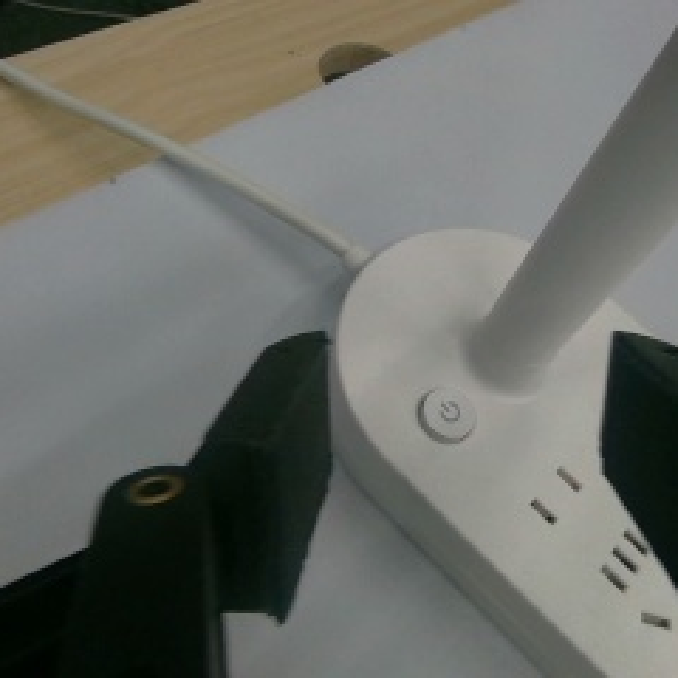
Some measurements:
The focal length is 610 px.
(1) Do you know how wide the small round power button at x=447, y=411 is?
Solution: 1.6 cm.
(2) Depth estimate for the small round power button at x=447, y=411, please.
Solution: 16.8 cm.
